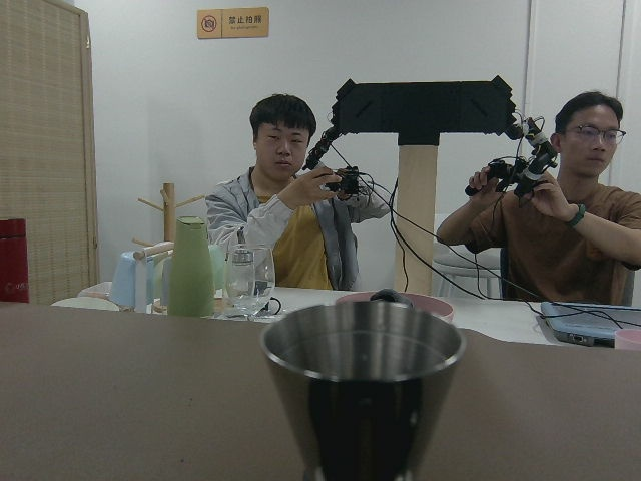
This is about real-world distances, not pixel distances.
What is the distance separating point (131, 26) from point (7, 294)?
7.600ft

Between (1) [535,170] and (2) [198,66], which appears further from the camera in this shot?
(2) [198,66]

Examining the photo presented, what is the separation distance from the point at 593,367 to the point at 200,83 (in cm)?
249.3

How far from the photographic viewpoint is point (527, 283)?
60.96 inches

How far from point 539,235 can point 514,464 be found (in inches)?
52.13

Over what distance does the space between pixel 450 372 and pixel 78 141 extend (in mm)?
1907

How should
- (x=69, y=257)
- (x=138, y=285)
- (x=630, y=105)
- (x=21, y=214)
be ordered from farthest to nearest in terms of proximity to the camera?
1. (x=630, y=105)
2. (x=69, y=257)
3. (x=21, y=214)
4. (x=138, y=285)

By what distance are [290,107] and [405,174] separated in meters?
0.392

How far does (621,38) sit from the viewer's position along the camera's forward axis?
2.196m

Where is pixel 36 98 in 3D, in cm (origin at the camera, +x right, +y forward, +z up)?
(-99.0, 161.4, 50.2)

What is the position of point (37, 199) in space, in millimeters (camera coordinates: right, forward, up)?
(-1010, 1656, 154)

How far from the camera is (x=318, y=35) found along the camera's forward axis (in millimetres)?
2435

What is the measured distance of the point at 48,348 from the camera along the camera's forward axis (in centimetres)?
51.2

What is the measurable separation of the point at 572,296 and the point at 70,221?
5.940 ft

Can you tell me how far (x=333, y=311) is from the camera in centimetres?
30.3

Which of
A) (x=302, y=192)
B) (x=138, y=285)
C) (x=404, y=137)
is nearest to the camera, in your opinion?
(x=138, y=285)

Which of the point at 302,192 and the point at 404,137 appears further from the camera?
the point at 302,192

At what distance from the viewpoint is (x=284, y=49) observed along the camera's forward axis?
2.471 m

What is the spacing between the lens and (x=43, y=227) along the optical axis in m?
1.690

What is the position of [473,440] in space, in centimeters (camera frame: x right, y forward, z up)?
(11.2, 34.3, -14.6)

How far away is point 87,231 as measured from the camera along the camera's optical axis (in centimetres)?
187.7

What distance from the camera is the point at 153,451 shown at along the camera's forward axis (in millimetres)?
320
